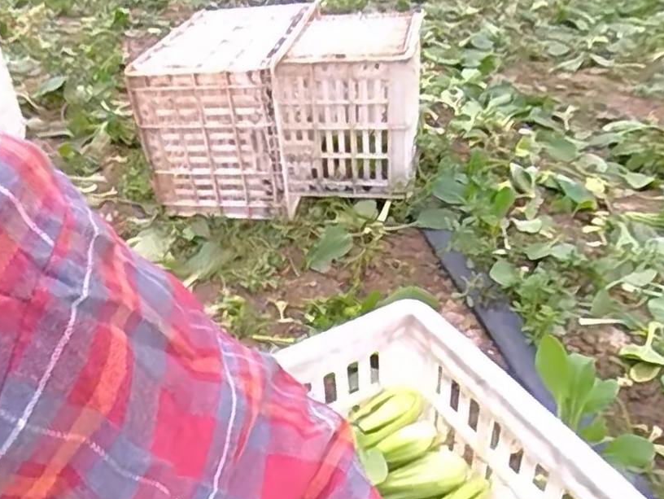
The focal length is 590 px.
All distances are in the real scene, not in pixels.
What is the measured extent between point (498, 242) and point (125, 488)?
1047 millimetres

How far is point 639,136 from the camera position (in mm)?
1591

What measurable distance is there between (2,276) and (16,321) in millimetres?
12

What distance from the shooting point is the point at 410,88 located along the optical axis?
1179 millimetres

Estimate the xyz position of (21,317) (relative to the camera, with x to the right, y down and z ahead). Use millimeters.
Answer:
(-82, 18, 151)

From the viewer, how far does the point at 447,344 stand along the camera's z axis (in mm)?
529

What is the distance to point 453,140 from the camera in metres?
1.544

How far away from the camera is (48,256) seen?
16.2 cm

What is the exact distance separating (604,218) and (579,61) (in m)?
1.097

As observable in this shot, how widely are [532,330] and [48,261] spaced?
0.843 metres

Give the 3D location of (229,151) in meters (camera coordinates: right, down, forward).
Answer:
(-0.214, -0.202, 1.219)

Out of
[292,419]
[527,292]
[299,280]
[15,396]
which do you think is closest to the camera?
[15,396]

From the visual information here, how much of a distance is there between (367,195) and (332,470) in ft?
3.258

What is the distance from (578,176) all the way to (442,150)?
11.99 inches

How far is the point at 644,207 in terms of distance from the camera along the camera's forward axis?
4.317 feet

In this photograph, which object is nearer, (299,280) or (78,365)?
(78,365)

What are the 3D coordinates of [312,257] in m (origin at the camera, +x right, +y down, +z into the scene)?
(-0.039, 0.015, 1.124)

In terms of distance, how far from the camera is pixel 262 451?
28.4cm

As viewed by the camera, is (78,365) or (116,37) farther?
(116,37)

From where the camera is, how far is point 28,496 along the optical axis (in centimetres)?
16.1

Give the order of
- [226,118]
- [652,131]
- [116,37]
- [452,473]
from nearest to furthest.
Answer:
[452,473] → [226,118] → [652,131] → [116,37]

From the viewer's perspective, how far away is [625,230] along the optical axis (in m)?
1.171

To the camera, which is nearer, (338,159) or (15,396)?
(15,396)
